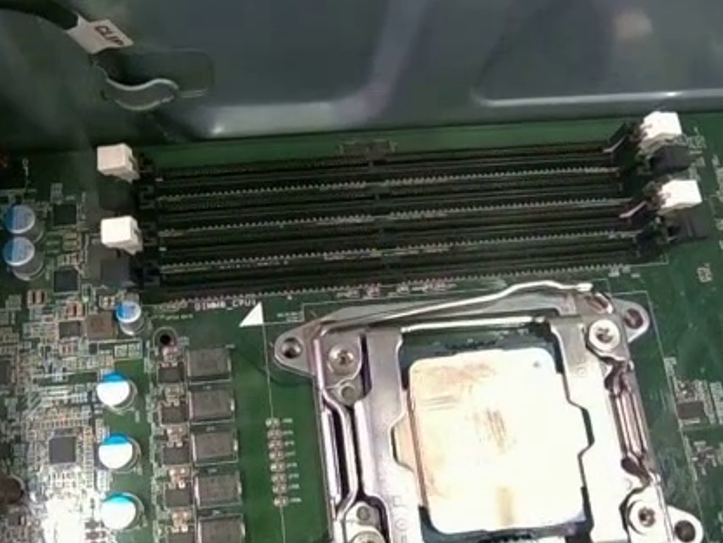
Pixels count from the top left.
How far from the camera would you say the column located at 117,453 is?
Approximately 155 millimeters.
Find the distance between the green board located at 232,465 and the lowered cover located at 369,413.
Around 36 millimeters, point to point.
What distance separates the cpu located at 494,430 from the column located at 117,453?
About 91 millimeters, straight-line.
